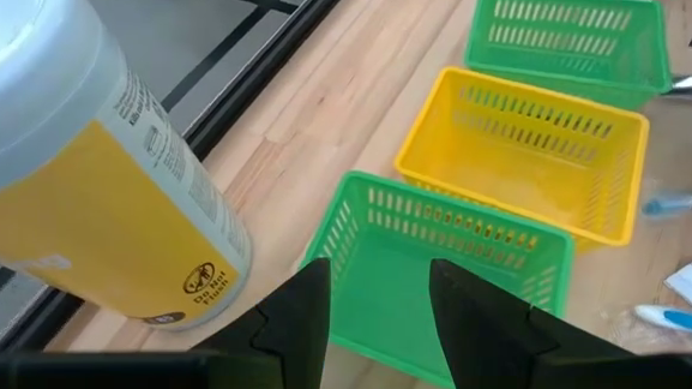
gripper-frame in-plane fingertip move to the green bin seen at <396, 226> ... Right by 26 mm, then down by 56 mm.
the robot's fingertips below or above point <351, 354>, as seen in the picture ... Above.
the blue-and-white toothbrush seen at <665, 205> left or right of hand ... Right.
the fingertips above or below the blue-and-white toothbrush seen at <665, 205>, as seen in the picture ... Below.
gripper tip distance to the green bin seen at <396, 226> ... 187 mm.
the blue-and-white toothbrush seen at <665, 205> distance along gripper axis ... 187 mm.
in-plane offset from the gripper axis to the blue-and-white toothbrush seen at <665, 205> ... Right by 236 mm, then down by 43 mm.
